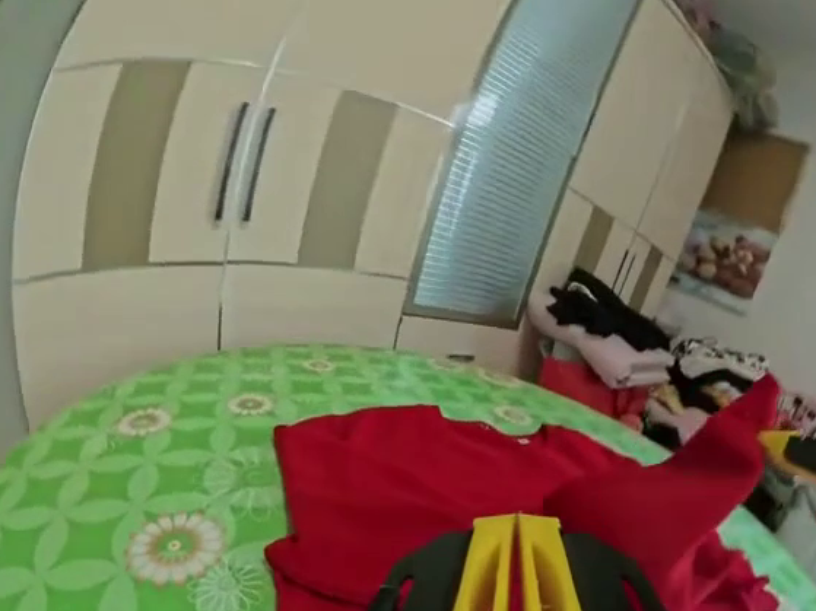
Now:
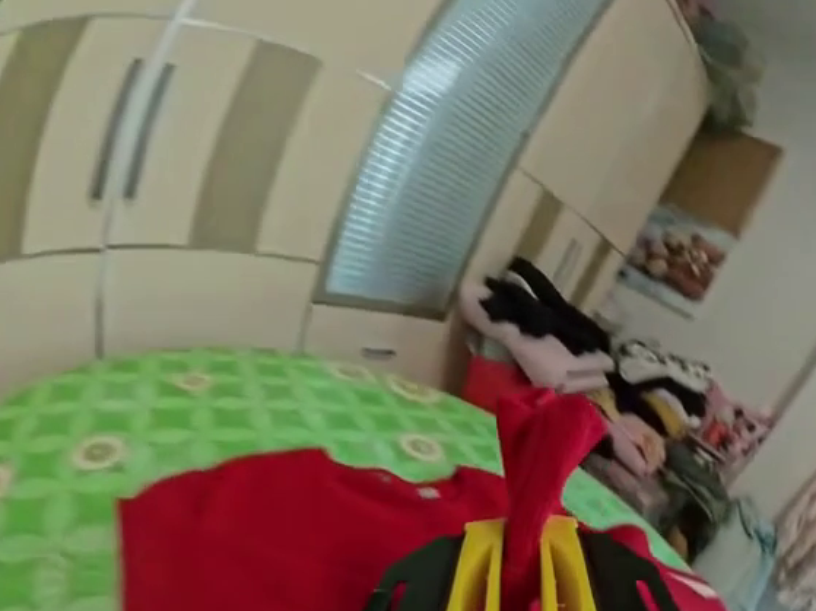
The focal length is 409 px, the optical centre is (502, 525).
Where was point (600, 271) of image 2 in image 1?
[654, 278]
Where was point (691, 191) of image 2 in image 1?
[729, 195]
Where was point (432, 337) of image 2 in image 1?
[507, 343]
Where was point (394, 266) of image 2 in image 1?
[470, 281]
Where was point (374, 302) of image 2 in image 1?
[455, 313]
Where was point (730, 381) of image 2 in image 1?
[786, 371]
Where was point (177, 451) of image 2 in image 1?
[317, 406]
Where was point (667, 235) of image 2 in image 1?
[713, 239]
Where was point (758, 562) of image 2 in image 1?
out of view
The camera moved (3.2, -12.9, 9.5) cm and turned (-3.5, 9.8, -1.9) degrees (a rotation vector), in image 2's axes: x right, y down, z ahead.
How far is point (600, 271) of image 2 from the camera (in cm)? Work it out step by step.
In image 1: (654, 278)
Lens distortion: too large to triangulate
Depth ≈ 170.0 cm
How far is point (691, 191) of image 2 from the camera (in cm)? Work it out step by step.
In image 1: (729, 195)
Lens distortion: too large to triangulate
Depth ≈ 163.7 cm
